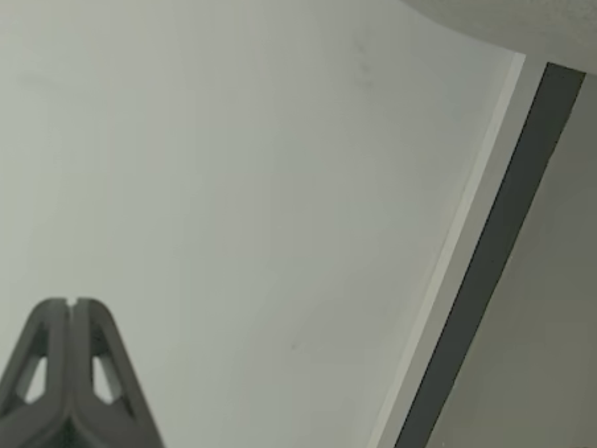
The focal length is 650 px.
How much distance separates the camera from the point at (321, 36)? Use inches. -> 22.8 inches
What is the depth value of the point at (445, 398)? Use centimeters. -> 79.6 centimeters
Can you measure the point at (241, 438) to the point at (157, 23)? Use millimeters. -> 455 millimeters
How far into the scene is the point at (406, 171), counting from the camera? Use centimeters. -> 66.4 centimeters
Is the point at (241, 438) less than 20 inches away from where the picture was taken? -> No
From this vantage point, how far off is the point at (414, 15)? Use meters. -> 0.604 meters
